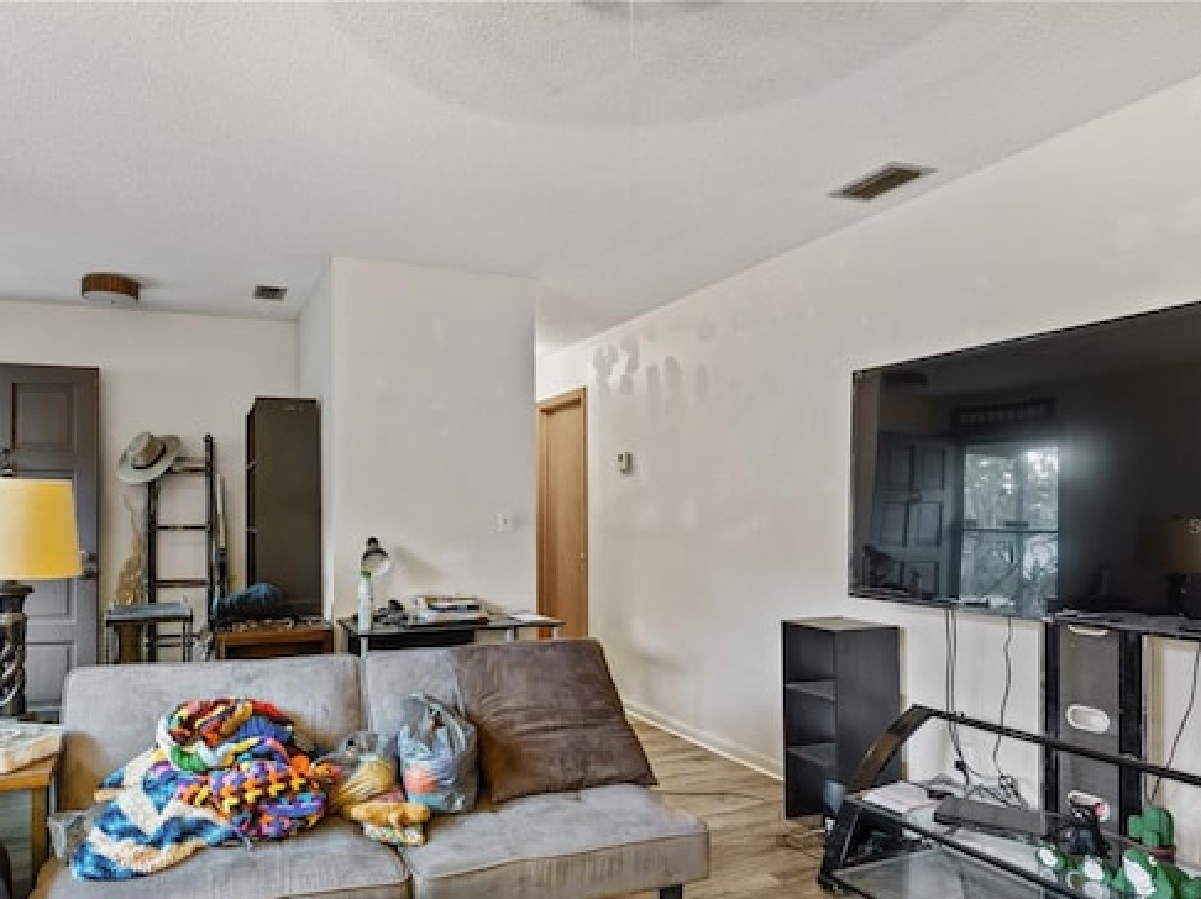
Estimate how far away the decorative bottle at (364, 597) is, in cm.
366.0
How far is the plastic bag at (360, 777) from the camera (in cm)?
227.9
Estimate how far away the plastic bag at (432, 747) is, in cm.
227.9
